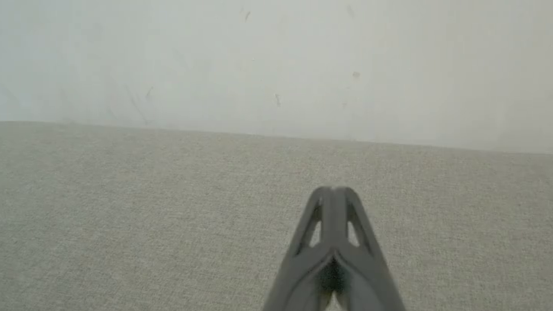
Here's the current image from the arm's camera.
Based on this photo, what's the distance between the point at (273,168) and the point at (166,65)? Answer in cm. 32.5 cm.
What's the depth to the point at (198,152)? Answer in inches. 17.8 in.
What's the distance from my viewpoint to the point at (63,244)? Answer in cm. 32.7 cm.
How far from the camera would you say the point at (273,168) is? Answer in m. 0.403 m.
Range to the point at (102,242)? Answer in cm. 32.3 cm.
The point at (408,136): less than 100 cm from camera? Yes.
